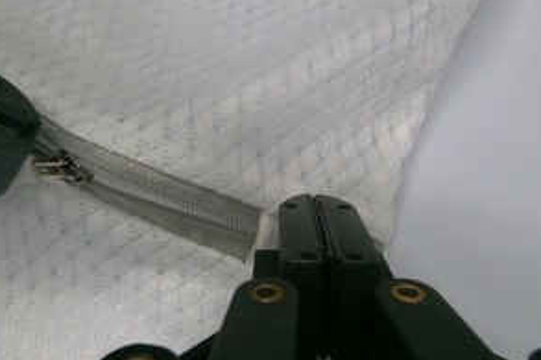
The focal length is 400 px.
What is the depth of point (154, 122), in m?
0.12
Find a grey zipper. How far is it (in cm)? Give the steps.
Position in the image: (205, 216)
Edges: (135, 212), (153, 170)
Apparent size = √((153 - 135)² + (212 - 170)²) = 46 px
True size ≈ 1.3 cm
Depth = focal length · true size / apparent size = 400 · 1.3 / 46 = 11.3 cm
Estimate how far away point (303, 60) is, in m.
0.13
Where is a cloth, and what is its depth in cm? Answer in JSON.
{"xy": [261, 93], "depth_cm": 12.3}
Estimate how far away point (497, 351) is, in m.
0.10
